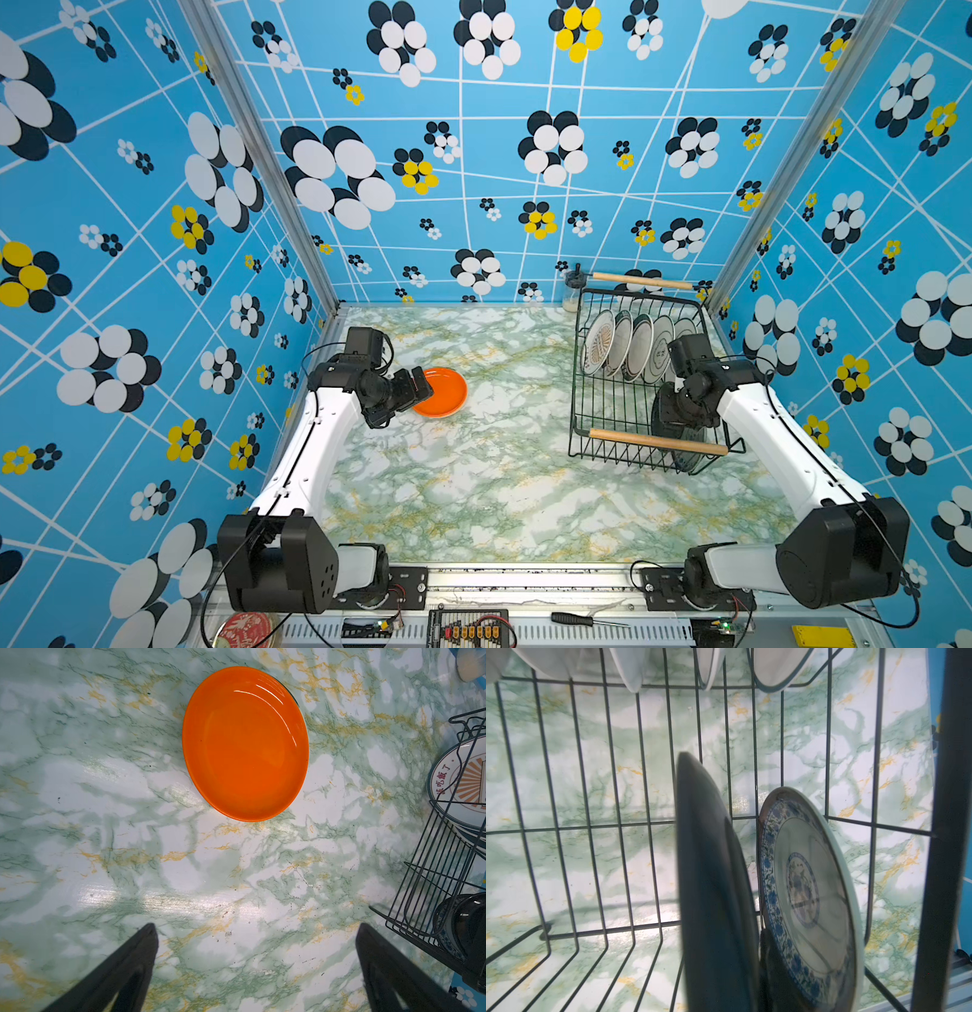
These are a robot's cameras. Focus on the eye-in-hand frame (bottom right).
From the camera, the point at (x=904, y=942) is more distant than the point at (x=678, y=738) by 6.2 cm.
In camera coordinates, the point at (x=897, y=851) has a depth of 25.0 cm.
The range offset of the point at (x=618, y=836) beyond the point at (x=950, y=857) is 13.4 cm.
The point at (x=721, y=722) has a depth from the camera of 20.9 cm.
Relative to the camera, the point at (x=896, y=695) sits at a depth of 22.3 cm.
